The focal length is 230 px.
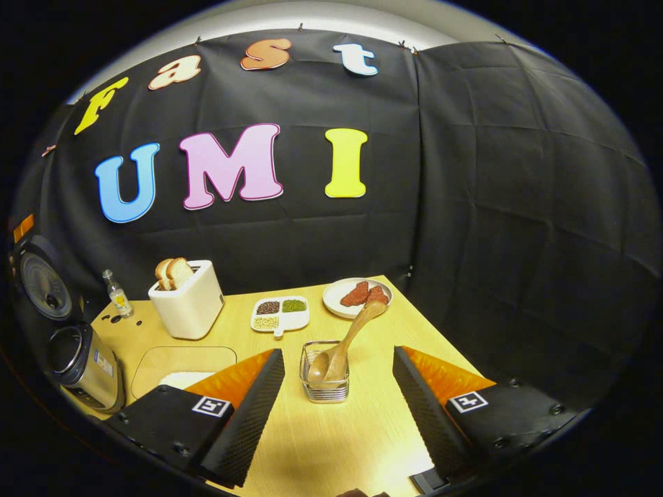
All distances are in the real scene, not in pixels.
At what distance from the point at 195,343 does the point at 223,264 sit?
0.359 m

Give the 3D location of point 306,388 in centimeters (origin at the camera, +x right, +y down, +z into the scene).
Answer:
(-3.9, 24.4, 27.7)

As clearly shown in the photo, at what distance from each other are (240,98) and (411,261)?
111.1 centimetres

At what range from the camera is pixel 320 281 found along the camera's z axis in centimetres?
89.0

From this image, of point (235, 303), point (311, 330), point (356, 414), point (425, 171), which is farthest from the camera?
point (425, 171)

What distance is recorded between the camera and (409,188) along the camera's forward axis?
0.920m

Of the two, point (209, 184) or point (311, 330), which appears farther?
point (209, 184)

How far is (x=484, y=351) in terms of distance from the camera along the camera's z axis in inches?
28.25

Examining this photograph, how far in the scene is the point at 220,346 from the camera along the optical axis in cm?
43.8

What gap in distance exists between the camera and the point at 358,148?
2.597 ft

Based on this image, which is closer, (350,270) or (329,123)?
(329,123)

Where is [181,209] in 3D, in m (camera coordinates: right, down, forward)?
(-0.512, -0.154, 0.619)

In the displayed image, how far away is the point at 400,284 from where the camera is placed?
3.483 ft

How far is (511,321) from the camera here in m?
0.629

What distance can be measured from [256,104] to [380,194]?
64.3 cm

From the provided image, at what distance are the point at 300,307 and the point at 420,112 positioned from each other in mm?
1123

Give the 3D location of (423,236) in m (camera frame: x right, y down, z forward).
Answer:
(0.431, -0.066, 0.975)

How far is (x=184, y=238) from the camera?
64.9cm

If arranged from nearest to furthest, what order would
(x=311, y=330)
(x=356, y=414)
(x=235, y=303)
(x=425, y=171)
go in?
1. (x=356, y=414)
2. (x=311, y=330)
3. (x=235, y=303)
4. (x=425, y=171)

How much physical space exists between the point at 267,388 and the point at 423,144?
111.7 centimetres

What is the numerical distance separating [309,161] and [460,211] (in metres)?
0.653

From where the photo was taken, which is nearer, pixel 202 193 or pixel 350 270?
pixel 202 193

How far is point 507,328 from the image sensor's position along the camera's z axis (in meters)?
0.639
